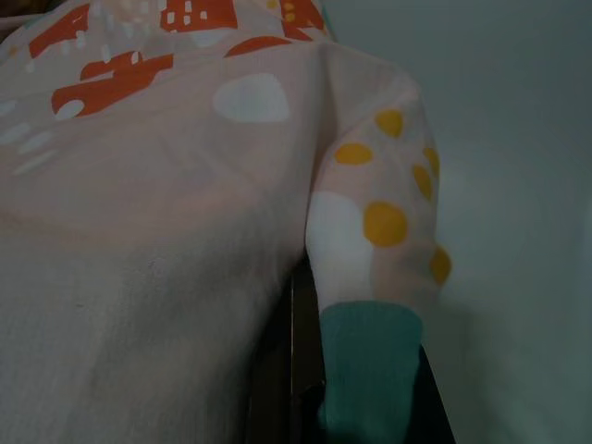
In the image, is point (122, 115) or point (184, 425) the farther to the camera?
point (122, 115)

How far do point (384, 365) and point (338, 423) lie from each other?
0.038ft

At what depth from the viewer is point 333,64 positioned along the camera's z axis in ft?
0.39

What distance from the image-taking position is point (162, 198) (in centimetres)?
8.9

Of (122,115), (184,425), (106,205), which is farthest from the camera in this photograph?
(122,115)

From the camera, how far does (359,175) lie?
0.10 m

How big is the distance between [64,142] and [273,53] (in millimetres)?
74

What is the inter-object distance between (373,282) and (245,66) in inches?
3.13

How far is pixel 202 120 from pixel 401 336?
0.257ft

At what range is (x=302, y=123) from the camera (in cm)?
10.4

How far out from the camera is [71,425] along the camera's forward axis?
2.37 inches

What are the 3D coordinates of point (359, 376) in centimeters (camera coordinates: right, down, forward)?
(1.1, 2.6, 6.2)

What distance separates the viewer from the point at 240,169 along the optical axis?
0.09 metres

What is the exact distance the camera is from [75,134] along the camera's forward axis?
4.90 inches

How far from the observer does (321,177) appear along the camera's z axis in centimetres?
9.7

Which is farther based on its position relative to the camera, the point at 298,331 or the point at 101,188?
the point at 101,188

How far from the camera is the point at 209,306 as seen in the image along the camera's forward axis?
71 millimetres

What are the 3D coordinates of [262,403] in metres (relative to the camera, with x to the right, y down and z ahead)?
(-0.005, 0.030, 0.061)

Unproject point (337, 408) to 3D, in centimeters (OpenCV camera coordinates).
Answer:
(0.7, 3.1, 6.1)

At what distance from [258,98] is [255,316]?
0.06 metres

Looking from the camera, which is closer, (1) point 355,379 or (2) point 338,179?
(1) point 355,379

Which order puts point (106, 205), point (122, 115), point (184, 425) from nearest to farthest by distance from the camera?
point (184, 425), point (106, 205), point (122, 115)

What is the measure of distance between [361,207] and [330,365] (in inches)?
1.44
